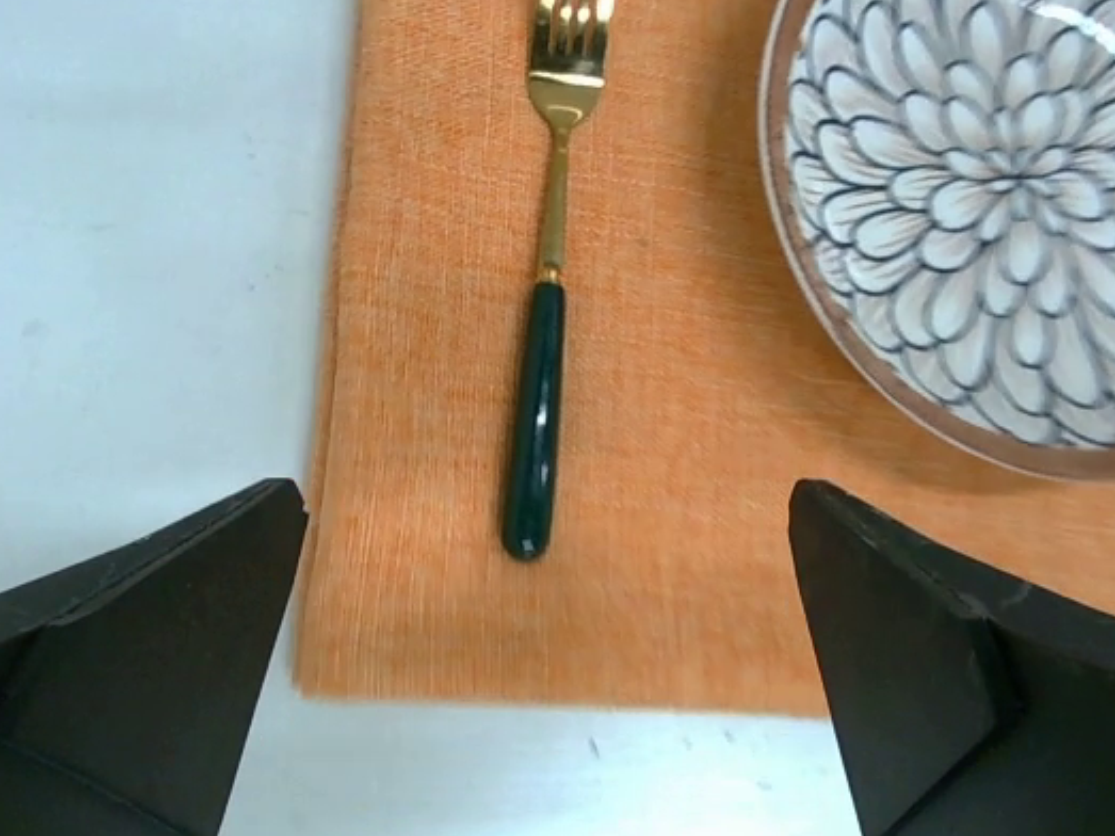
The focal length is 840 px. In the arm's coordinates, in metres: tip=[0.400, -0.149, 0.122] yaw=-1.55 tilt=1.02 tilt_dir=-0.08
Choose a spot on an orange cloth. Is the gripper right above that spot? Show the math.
Orange cloth: pixel (708, 393)
Spot straight below the gripper: (519, 500)
Gap right in the image: about 0.060 m
Gap up in the image: about 0.033 m
Image right, in the arm's axes = (cos(yaw), sin(yaw)) = (cos(-1.55), sin(-1.55)) = (0.021, -1.000)
Image up, in the arm's axes = (-sin(yaw), cos(yaw)) = (1.000, 0.021)
Move = gap right * image right + gap up * image up = 0.060 * (0.021, -1.000) + 0.033 * (1.000, 0.021) = (0.034, -0.059) m
Goal = tip + move = (0.400, -0.149) + (0.034, -0.059) = (0.434, -0.208) m
Length of the move = sqrt(0.034^2 + (-0.059)^2) = 0.068 m
Lined up (within 0.02 m)? 0.068 >= 0.02, so no
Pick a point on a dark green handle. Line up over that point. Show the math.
Dark green handle: pixel (529, 489)
Spot straight below the gripper: (519, 500)
Gap right in the image: about 0.003 m
Gap up in the image: about 0.003 m
Image right, in the arm's axes = (cos(yaw), sin(yaw)) = (cos(-1.55), sin(-1.55)) = (0.021, -1.000)
Image up, in the arm's axes = (-sin(yaw), cos(yaw)) = (1.000, 0.021)
Move = gap right * image right + gap up * image up = 0.003 * (0.021, -1.000) + 0.003 * (1.000, 0.021) = (0.003, -0.003) m
Goal = tip + move = (0.400, -0.149) + (0.003, -0.003) = (0.403, -0.152) m
Length of the move = sqrt(0.003^2 + (-0.003)^2) = 0.004 m
Lined up to begin with (within 0.02 m)? 0.004 < 0.02, so yes
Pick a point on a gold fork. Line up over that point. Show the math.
Gold fork: pixel (572, 13)
Spot straight below the gripper: (519, 500)
Gap right in the image: about 0.015 m
Gap up in the image: about 0.150 m
Image right, in the arm's axes = (cos(yaw), sin(yaw)) = (cos(-1.55), sin(-1.55)) = (0.021, -1.000)
Image up, in the arm's axes = (-sin(yaw), cos(yaw)) = (1.000, 0.021)
Move = gap right * image right + gap up * image up = 0.015 * (0.021, -1.000) + 0.150 * (1.000, 0.021) = (0.150, -0.012) m
Goal = tip + move = (0.400, -0.149) + (0.150, -0.012) = (0.550, -0.161) m
Length of the move = sqrt(0.150^2 + (-0.012)^2) = 0.150 m
Lined up to begin with (within 0.02 m)? 0.150 >= 0.02, so no
